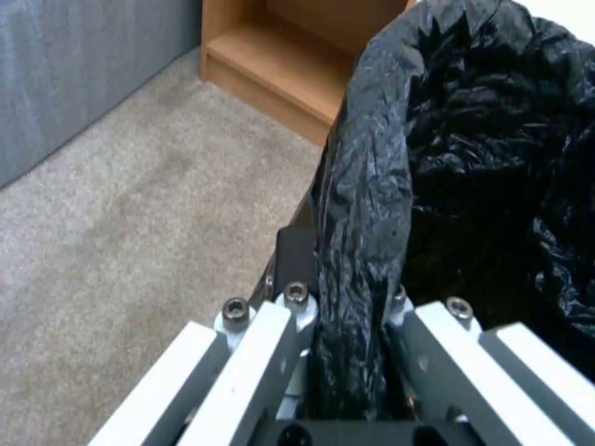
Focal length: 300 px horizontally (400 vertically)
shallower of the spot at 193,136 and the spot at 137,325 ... spot at 137,325
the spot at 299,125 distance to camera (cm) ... 67.7
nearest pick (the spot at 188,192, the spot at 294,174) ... spot at 188,192
